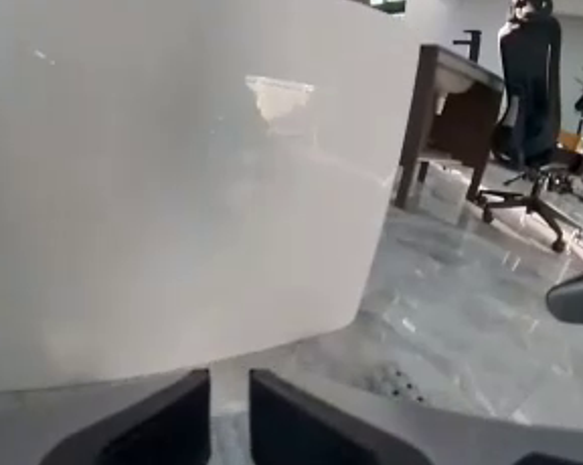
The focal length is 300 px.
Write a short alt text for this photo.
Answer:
Gripper facing a glossy white surface indoors
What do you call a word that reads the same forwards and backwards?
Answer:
A word that reads the same in both directions is called a palindrome.
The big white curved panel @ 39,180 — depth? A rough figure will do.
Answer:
Approximately 252 millimetres.
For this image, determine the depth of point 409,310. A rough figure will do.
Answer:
Approximately 715 millimetres.
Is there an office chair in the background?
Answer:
Yes, a dark one on the right.
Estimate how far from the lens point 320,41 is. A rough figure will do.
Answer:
Approximately 369 millimetres.
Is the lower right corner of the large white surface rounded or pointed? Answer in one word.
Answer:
Rounded
